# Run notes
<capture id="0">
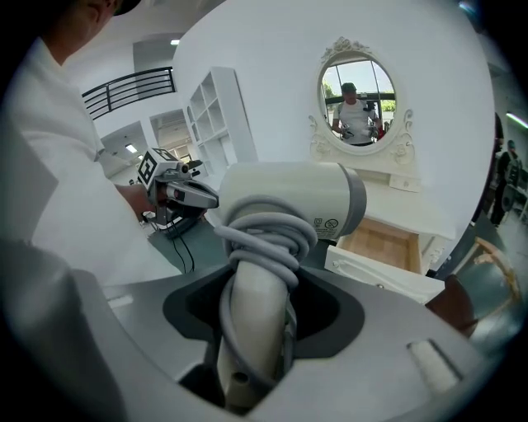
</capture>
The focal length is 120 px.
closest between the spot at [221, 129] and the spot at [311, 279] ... The spot at [311, 279]
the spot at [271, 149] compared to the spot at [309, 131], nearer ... The spot at [309, 131]
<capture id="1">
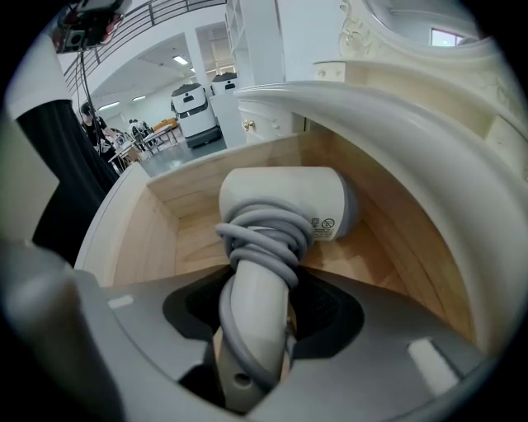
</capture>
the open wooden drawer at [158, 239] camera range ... 12 cm
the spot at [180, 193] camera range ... 15 cm
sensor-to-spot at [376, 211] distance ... 12 cm
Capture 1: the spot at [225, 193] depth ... 10 cm
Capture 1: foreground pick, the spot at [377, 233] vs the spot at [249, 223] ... The spot at [249, 223]
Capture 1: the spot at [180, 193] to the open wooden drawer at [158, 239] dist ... 7 cm
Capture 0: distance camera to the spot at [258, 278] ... 7 cm
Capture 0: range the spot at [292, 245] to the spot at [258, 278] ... 3 cm
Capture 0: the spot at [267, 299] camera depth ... 7 cm
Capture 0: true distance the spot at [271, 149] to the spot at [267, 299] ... 125 cm
